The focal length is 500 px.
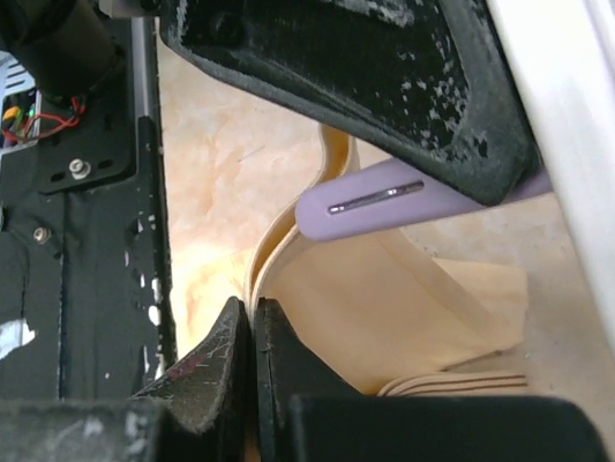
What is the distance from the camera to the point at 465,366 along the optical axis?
0.767 feet

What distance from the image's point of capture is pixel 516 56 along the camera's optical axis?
0.269 feet

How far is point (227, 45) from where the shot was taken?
0.118 m

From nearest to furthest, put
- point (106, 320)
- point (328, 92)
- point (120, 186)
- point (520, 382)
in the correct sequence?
point (328, 92) < point (520, 382) < point (106, 320) < point (120, 186)

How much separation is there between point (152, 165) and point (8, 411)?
314 mm

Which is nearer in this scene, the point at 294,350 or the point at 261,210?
the point at 294,350

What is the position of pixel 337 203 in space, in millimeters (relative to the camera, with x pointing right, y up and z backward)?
(7, 6, -120)

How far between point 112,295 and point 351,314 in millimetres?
158

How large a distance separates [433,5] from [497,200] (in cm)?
3.5

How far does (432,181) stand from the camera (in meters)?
0.107

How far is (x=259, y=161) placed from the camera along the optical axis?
0.317m

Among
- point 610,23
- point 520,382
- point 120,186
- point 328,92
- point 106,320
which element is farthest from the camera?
point 120,186

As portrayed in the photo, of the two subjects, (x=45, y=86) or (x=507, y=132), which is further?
(x=45, y=86)

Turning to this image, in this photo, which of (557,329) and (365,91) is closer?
(365,91)

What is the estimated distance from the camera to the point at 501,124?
8.5cm

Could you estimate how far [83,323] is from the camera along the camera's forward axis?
285 millimetres

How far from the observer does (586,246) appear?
81 mm

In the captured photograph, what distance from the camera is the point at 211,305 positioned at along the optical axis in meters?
0.268

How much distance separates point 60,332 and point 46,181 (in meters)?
0.107

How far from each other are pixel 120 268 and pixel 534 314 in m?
0.232

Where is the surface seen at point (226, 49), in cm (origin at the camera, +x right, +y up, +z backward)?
(-1.9, 4.3, -11.9)

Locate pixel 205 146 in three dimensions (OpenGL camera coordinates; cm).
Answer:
(-6.8, 5.6, -32.9)

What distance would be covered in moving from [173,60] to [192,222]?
5.42 inches
